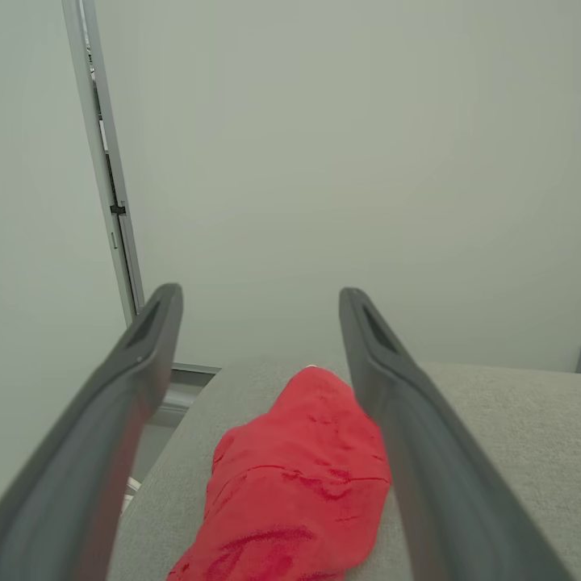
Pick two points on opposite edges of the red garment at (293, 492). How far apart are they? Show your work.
Physical size ≈ 13.1 cm
Endpoints: (213, 462), (378, 524)
Apparent size = √((378 - 213)² + (524 - 462)²) = 176 px
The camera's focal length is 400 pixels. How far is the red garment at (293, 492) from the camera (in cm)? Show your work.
Depth = focal length · physical size / apparent size = 400 · 13.1 / 176 = 29.8 cm
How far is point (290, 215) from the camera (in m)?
0.805
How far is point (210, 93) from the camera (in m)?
0.759
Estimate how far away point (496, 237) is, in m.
0.720
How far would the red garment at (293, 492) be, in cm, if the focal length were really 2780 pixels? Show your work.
Depth = focal length · physical size / apparent size = 2780 · 13.1 / 176 = 206.9 cm
